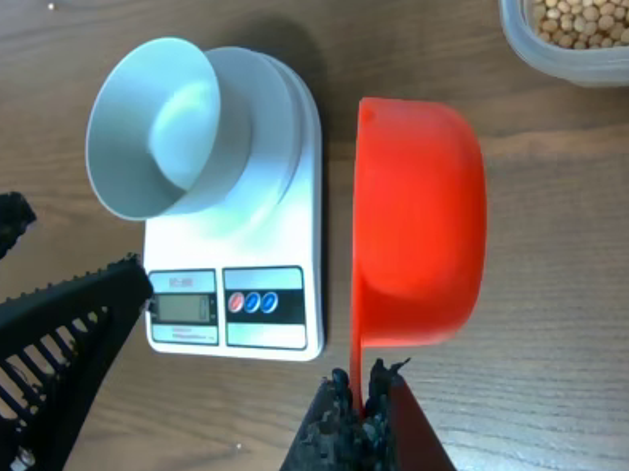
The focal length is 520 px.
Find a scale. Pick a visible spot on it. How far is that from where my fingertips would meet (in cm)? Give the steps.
Where the fingertips would meet: at (346, 424), depth ≈ 9.5 cm
Scale: at (230, 251), depth ≈ 36.4 cm
Ahead = object depth − fingertip depth = 36.4 − 9.5 = 26.9 cm
Right of the fingertips ≈ -8.2 cm
Down from the fingertips ≈ -2.2 cm
Straight-line distance = √(ahead² + right² + down²) = √(26.9² + (-8.2)² + (-2.2)²) = 28.2 cm
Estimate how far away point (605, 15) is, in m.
0.240
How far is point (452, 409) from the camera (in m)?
0.304
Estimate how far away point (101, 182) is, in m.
0.347
